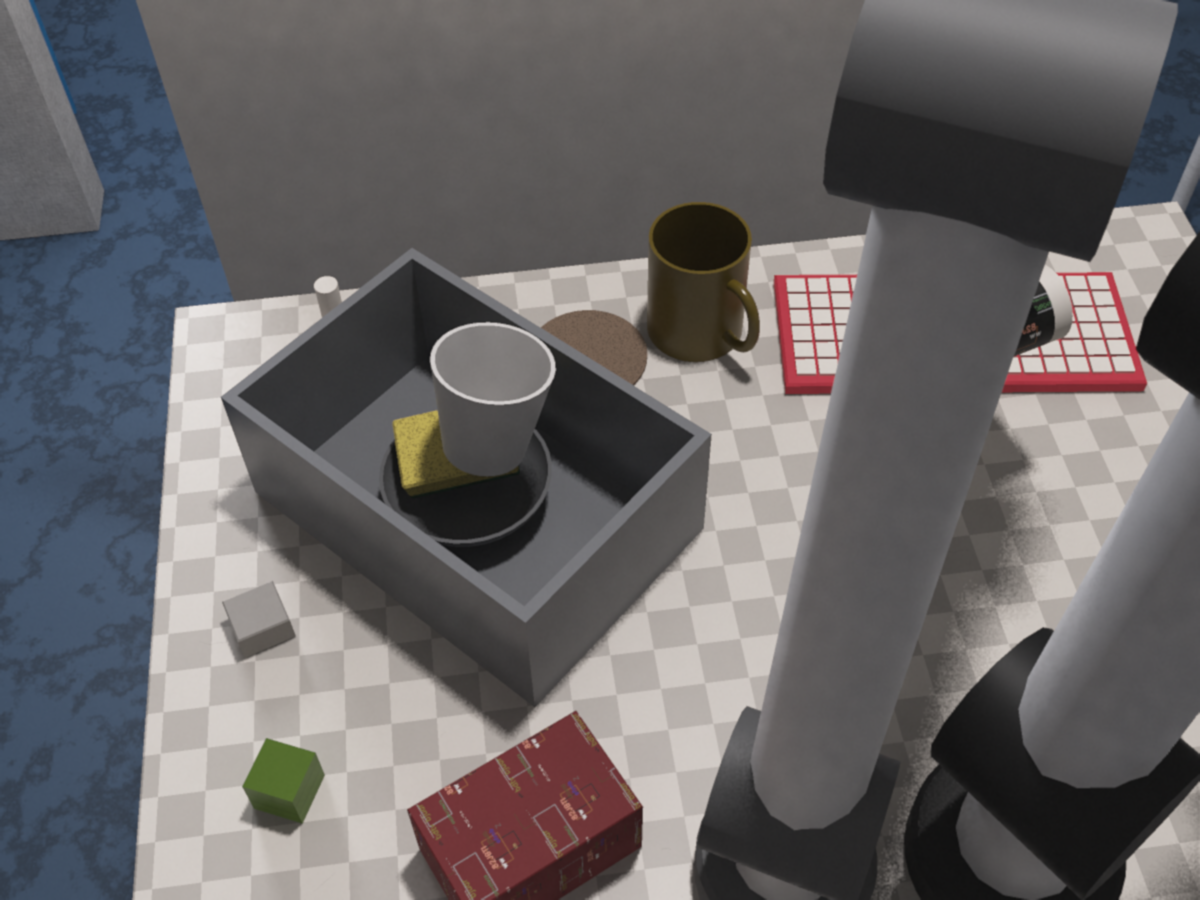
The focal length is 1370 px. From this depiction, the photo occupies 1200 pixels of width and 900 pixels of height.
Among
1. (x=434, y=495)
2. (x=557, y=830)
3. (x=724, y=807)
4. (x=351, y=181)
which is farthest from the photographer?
(x=351, y=181)

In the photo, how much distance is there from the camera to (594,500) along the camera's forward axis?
1084 mm

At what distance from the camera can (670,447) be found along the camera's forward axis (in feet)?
3.31

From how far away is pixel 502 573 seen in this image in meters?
1.04

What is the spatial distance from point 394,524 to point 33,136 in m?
1.80

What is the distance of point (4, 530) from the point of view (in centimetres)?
217.2

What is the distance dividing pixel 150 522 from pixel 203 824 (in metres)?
1.33

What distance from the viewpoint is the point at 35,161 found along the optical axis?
2439mm

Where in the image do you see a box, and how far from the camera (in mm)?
[530,819], 856 mm

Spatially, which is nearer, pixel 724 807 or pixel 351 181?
pixel 724 807

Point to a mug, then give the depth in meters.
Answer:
[700, 299], 1.113 meters

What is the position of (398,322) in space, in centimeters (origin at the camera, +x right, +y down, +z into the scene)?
(-16.5, -10.4, 111.8)

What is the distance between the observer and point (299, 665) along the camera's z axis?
1.00m

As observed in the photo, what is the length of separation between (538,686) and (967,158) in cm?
59.7

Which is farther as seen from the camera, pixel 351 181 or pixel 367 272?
pixel 367 272

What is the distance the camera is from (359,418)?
113.8 centimetres

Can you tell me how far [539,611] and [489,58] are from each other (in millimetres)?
683

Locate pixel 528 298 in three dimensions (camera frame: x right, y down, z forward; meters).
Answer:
(-0.064, -0.136, 1.223)

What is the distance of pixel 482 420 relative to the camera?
949 millimetres
